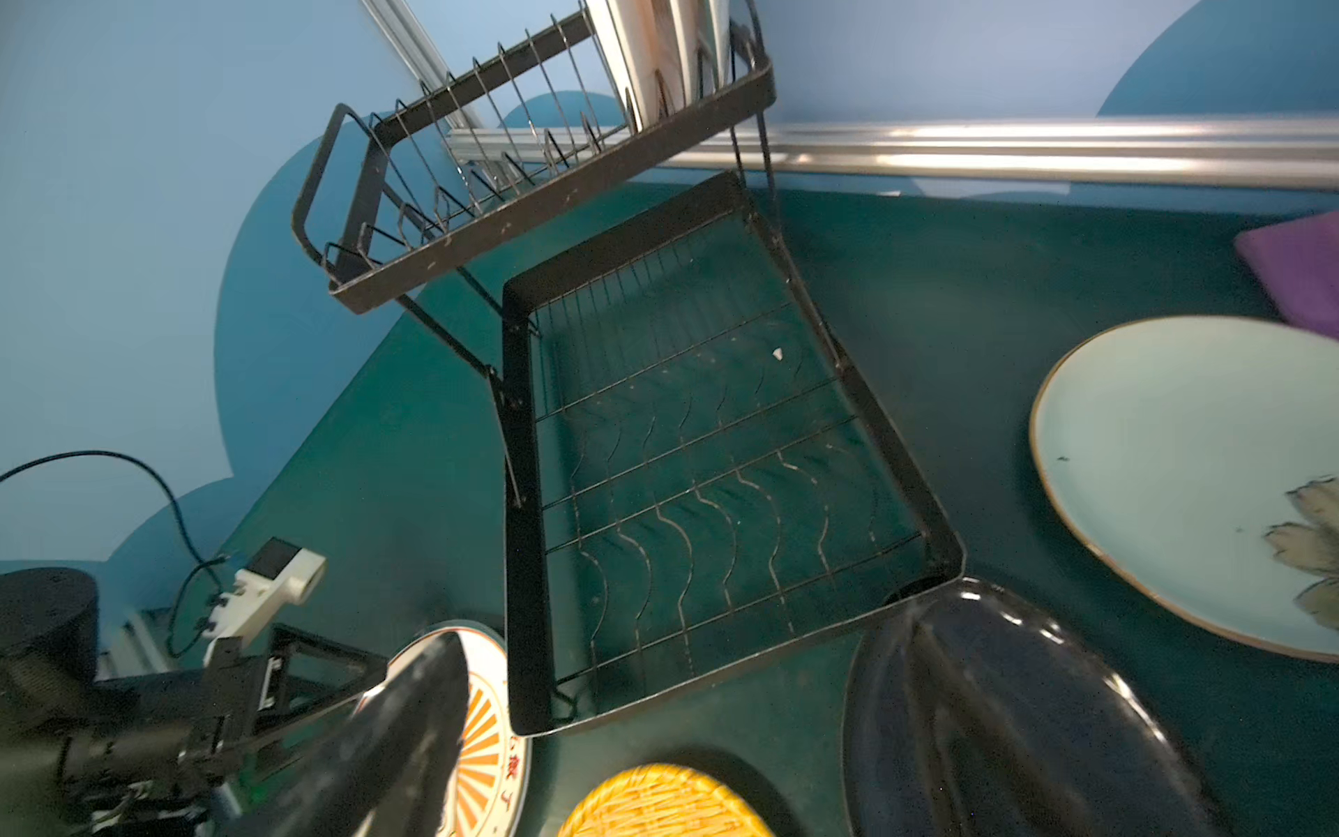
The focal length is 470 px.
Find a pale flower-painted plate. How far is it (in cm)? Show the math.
Location: (1188, 413)
Edges: (1184, 317), (1184, 617)
Apparent span = 617 − 317 = 300 px
Actual span ≈ 18.9 cm
Distance = focal length × actual span ÷ apparent span = 470 × 18.9 ÷ 300 = 29.6 cm
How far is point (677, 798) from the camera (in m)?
0.286
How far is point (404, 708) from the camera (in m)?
0.073
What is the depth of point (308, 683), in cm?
31.6
